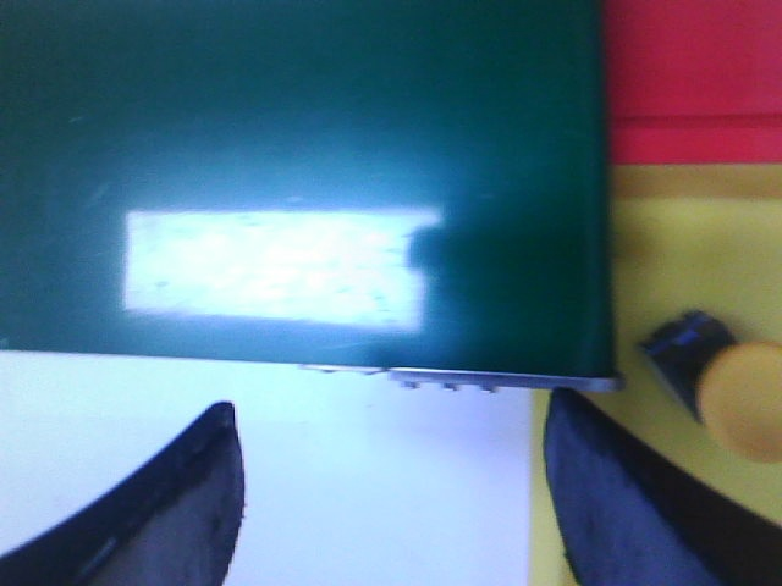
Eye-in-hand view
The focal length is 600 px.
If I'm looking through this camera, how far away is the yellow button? That's 19.4cm.
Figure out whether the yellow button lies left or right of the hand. Right, that's it.
